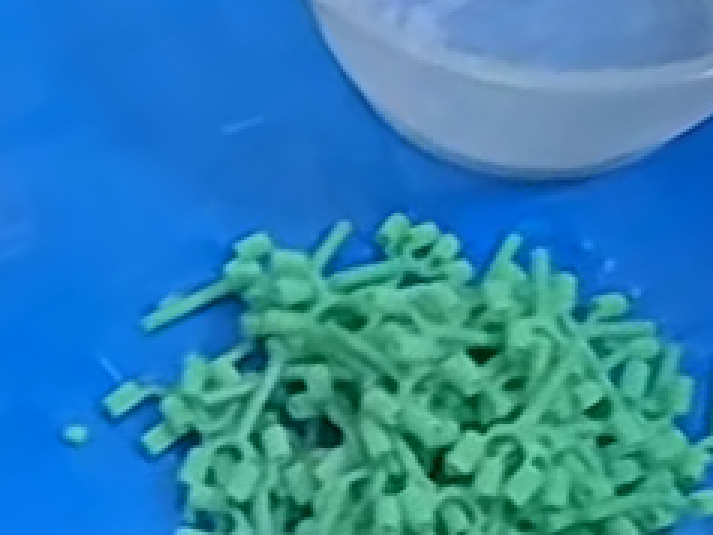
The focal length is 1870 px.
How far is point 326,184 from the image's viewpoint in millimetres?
430

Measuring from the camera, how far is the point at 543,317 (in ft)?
1.25

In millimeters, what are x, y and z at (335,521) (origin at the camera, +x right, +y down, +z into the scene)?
(-4, 49, 359)

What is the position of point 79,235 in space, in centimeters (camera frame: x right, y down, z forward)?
(-6.2, -0.7, 41.6)

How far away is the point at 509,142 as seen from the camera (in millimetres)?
429

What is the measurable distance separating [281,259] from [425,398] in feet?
0.16

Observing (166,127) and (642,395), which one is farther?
(166,127)

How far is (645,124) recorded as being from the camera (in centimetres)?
41.7

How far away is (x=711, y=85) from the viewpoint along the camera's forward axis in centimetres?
40.0

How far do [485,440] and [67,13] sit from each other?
0.565 feet

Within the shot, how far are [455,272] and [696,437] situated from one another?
63mm

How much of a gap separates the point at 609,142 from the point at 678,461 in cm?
8.0

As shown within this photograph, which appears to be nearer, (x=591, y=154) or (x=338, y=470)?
(x=338, y=470)

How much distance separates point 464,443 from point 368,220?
8.3cm

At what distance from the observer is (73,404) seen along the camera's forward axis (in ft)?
1.28

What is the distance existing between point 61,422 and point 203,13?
120 millimetres

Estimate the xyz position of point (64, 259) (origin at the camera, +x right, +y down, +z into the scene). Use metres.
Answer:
(-0.065, -0.002, 0.413)

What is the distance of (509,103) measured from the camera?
16.92 inches

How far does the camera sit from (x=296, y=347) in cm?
38.2

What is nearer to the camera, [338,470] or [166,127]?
[338,470]

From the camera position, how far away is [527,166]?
429 millimetres
